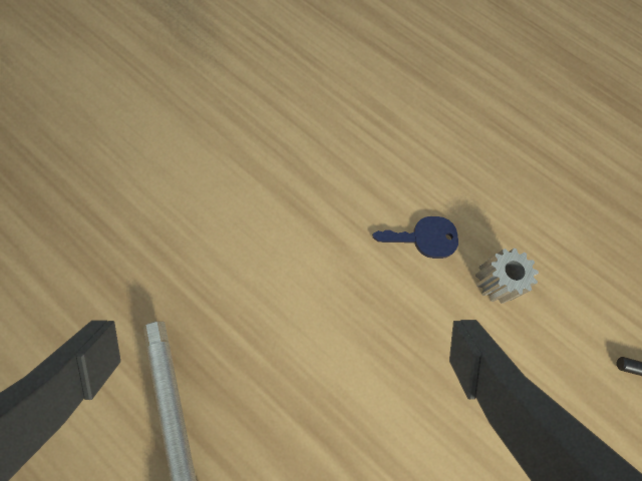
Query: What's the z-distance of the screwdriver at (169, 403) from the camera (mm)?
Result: 184 millimetres
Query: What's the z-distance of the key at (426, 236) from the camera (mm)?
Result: 234 millimetres
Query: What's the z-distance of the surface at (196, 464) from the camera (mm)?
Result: 189 millimetres
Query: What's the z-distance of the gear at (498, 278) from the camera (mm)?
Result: 212 millimetres
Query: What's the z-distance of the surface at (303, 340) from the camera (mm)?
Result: 212 millimetres
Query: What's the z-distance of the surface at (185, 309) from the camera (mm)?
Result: 213 millimetres
